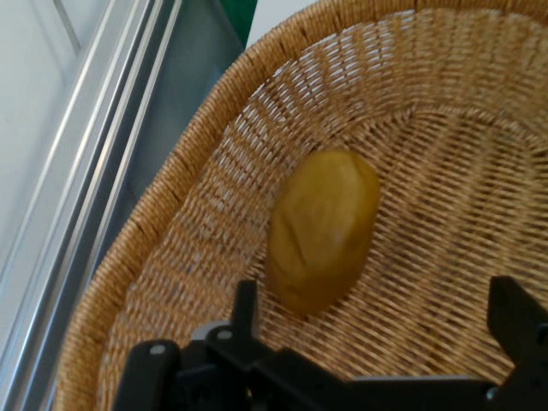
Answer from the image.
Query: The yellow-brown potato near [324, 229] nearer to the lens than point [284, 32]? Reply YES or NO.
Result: YES
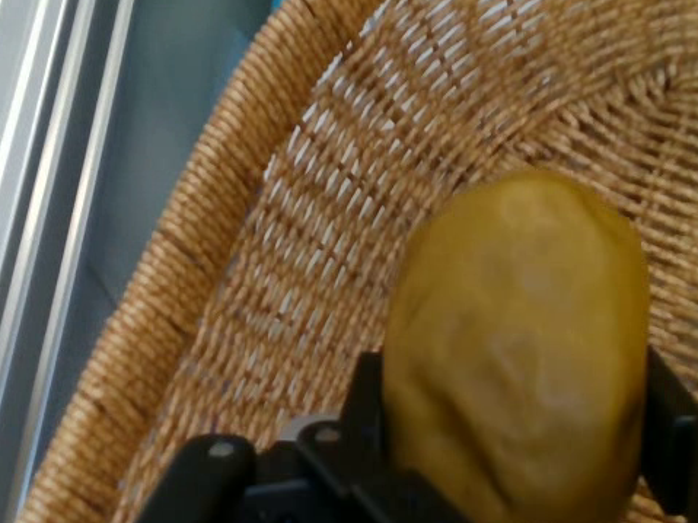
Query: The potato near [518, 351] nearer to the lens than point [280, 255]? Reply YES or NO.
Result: YES
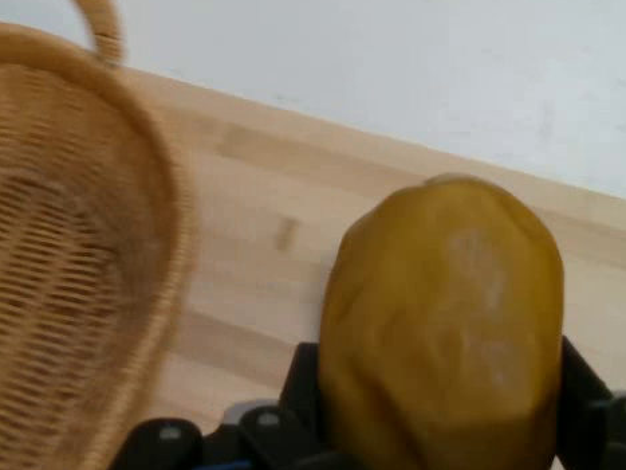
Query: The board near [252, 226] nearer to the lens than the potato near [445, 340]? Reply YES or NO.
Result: NO
